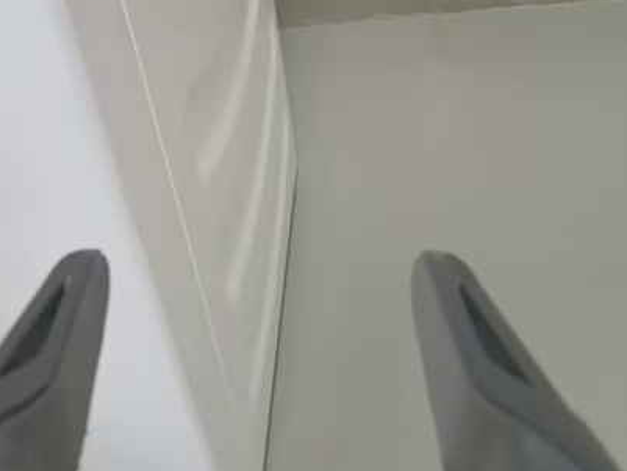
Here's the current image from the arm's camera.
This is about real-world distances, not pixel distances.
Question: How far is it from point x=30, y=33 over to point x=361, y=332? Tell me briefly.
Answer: Around 438 mm.

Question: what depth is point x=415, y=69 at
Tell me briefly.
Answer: Point x=415, y=69 sits about 880 mm away.

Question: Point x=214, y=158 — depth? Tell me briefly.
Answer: Depth: 415 mm.

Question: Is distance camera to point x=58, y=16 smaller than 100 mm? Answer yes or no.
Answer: No.

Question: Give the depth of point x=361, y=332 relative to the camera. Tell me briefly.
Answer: Roughly 626 mm.

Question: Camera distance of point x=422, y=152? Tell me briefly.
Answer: About 777 mm.

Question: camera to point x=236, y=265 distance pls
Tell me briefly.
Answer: Somewhere near 468 mm.

